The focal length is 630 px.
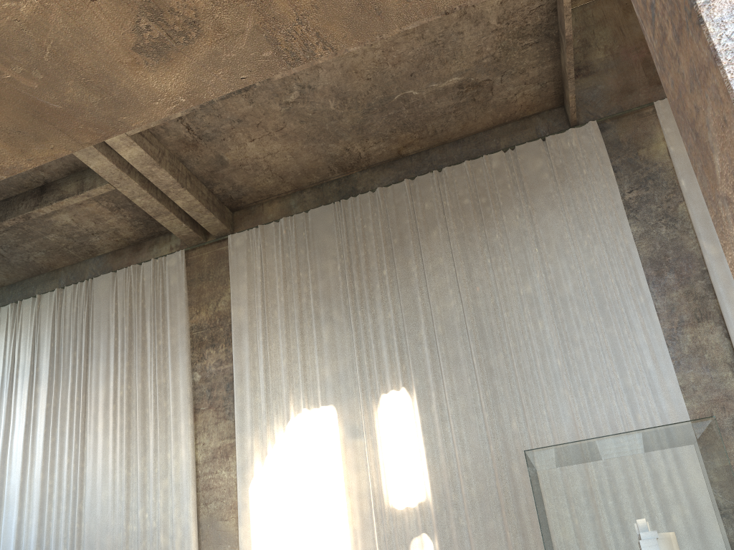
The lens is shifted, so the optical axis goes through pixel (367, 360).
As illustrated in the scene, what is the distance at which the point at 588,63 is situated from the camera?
12110mm

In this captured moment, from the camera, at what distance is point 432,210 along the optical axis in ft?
39.7

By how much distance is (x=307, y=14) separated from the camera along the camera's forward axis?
127 inches

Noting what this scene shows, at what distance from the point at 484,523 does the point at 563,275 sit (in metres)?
4.41

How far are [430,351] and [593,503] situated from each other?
171 ft

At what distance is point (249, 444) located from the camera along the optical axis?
11.8m

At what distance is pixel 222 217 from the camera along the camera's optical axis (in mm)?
13435

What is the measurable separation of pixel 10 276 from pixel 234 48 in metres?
14.4

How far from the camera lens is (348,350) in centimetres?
1176

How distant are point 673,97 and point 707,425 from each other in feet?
170

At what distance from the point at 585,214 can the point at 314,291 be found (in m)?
5.19

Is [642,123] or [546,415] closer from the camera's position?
[546,415]

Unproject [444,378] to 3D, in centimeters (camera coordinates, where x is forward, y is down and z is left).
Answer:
(1094, 32, -134)

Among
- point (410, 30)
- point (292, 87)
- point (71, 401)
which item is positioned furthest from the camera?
point (71, 401)

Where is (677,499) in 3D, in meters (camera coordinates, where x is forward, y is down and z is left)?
(53.00, 11.74, -26.14)

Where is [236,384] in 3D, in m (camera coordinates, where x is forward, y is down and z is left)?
(12.35, 0.49, 2.55)

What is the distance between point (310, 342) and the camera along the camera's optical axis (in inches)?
476

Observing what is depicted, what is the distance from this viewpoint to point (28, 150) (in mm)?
3872

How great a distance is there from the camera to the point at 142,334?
13514 millimetres

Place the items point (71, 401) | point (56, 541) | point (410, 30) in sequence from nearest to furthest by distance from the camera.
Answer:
point (410, 30), point (56, 541), point (71, 401)

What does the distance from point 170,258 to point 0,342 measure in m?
4.82

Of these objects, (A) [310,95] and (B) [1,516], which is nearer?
(A) [310,95]

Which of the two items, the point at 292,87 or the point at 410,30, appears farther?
the point at 292,87
